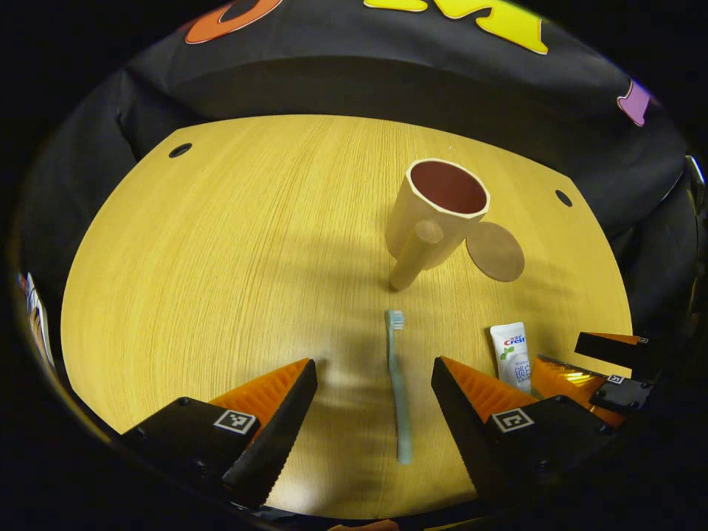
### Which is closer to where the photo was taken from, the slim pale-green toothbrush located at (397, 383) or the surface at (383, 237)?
The slim pale-green toothbrush located at (397, 383).

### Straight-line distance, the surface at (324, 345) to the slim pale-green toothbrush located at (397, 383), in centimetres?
Approx. 7.3 centimetres.

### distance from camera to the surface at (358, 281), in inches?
Approx. 9.0 inches.

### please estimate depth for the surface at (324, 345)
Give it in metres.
Approx. 0.195 metres.

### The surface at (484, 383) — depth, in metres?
Approx. 0.097 metres.

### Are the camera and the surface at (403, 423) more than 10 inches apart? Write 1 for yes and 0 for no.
0

